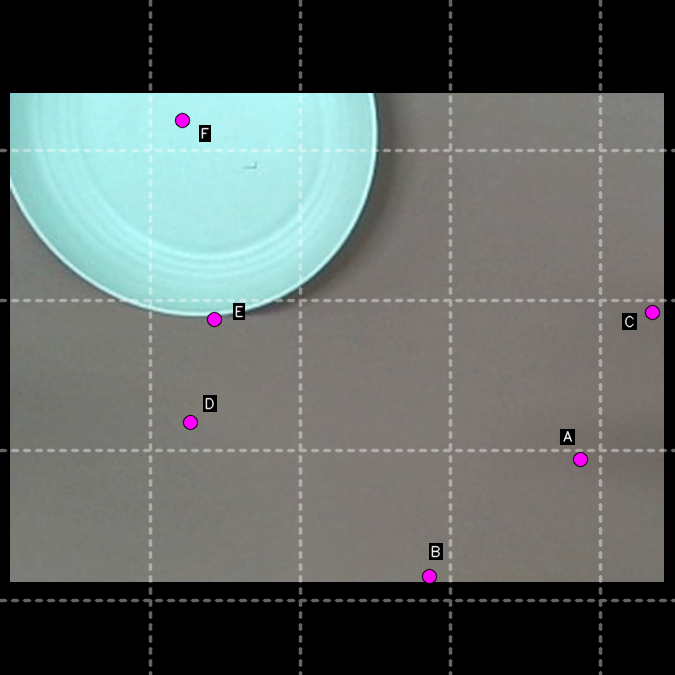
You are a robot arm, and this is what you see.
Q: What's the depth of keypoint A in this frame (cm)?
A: 53.2 cm
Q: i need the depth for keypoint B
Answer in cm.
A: 57.3 cm
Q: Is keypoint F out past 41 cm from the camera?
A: yes
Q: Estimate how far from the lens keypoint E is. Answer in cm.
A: 55.3 cm
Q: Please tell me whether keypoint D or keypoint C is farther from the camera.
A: keypoint D
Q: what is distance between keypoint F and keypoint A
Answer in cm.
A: 32.8 cm
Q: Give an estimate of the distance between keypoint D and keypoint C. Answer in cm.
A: 30.8 cm
